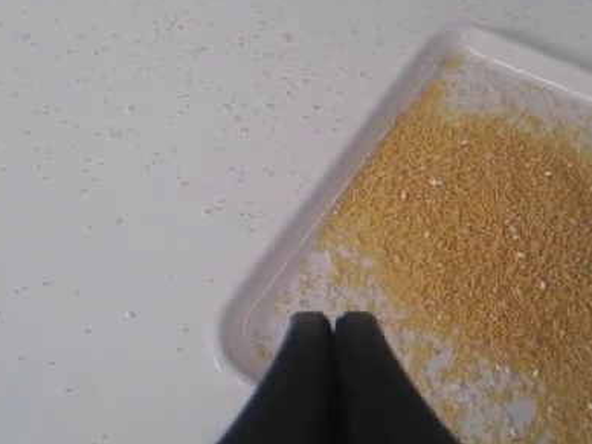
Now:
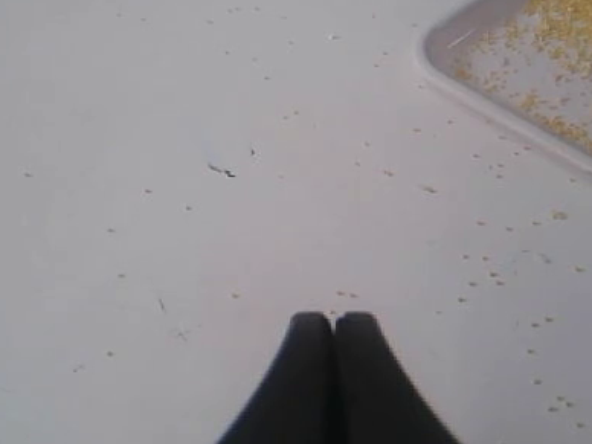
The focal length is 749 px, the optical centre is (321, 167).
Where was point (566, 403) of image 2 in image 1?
out of view
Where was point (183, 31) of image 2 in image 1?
out of view
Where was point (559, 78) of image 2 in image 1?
hidden
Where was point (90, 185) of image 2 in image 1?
out of view
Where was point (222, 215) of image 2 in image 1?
out of view
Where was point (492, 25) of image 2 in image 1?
[286, 275]
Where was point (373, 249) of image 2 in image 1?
out of view
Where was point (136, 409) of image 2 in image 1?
out of view
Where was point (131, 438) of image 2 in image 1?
out of view
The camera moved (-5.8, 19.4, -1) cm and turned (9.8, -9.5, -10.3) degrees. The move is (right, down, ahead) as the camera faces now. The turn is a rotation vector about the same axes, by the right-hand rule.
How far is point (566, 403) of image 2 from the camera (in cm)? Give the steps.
In image 1: out of view, so can't triangulate
Estimated depth: about 24.1 cm
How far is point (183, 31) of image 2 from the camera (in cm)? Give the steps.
In image 1: out of view, so can't triangulate
Estimated depth: about 39.9 cm
